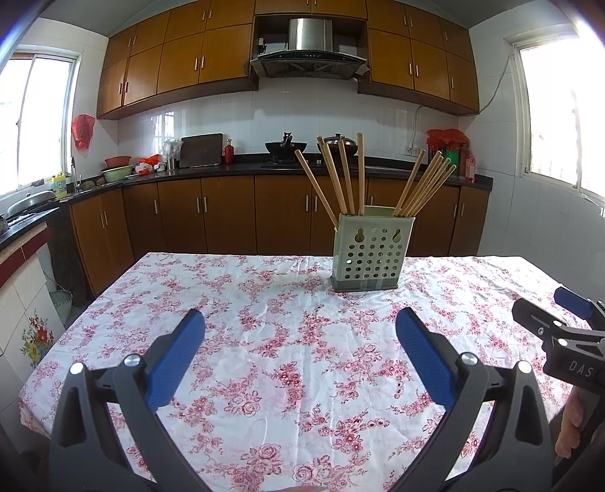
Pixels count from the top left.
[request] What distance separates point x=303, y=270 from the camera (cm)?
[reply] 45.7
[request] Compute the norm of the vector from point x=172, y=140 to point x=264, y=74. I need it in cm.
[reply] 97.5
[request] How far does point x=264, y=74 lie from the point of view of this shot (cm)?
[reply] 150.1
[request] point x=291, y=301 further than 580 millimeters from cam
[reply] no
